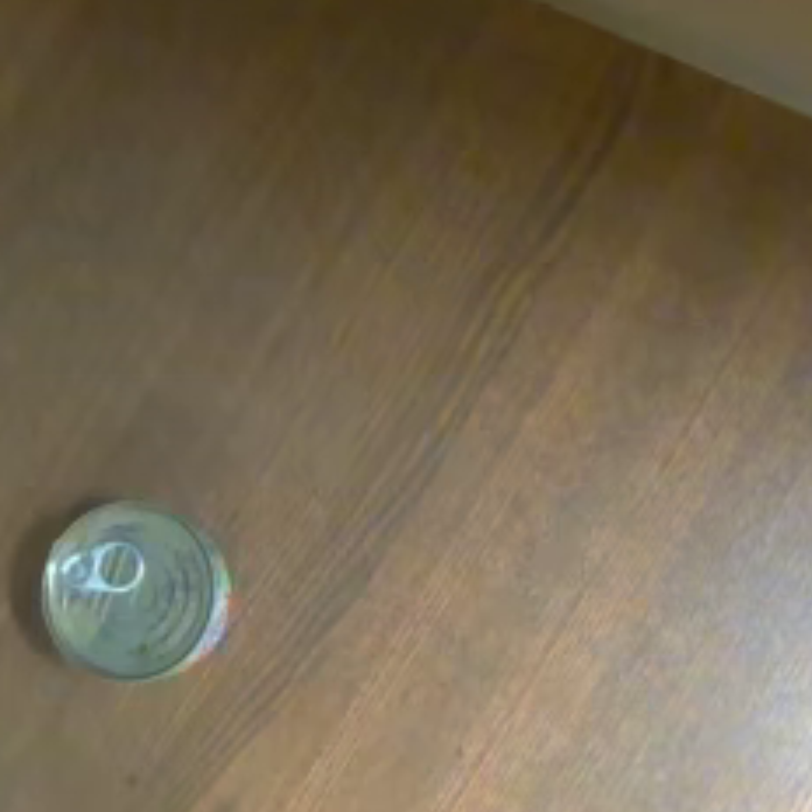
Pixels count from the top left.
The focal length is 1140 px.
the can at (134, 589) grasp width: 3.1 in
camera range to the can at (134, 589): 18.7 in
